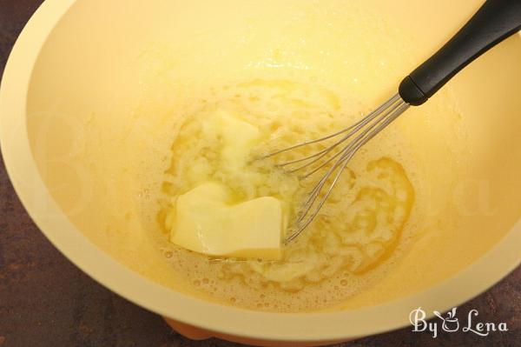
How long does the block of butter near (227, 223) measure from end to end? 5.8 cm
